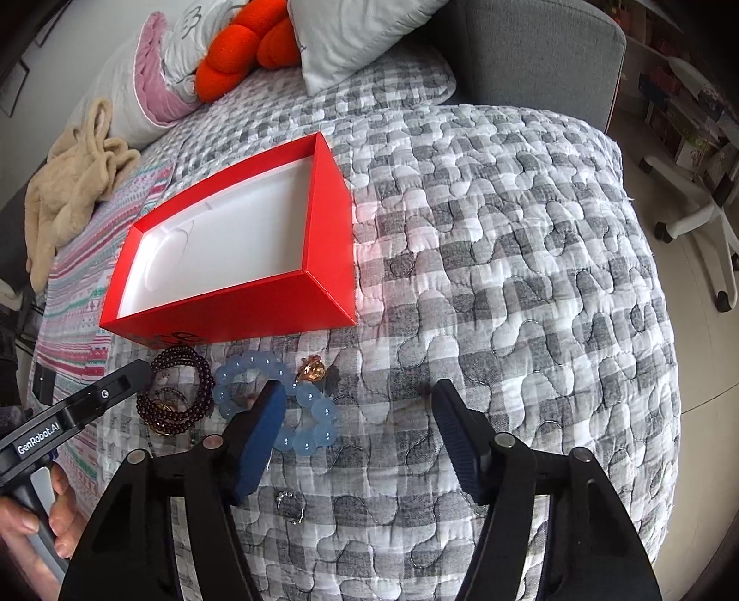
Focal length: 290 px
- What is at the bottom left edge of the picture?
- It is a person's hand.
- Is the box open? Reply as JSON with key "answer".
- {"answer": "yes"}
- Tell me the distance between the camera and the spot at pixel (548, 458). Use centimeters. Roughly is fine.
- approximately 6 cm
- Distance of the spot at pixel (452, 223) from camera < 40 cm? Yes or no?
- yes
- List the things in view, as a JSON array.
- ["open box", "dark bead bracelet", "light blue beads", "small gold-coloured item", "silver ring-like item", "checked quilt", "pillow", "orange plush item", "beige fluffy item", "chair base with casters", "gripper", "hand"]
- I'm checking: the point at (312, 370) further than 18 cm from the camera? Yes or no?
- no
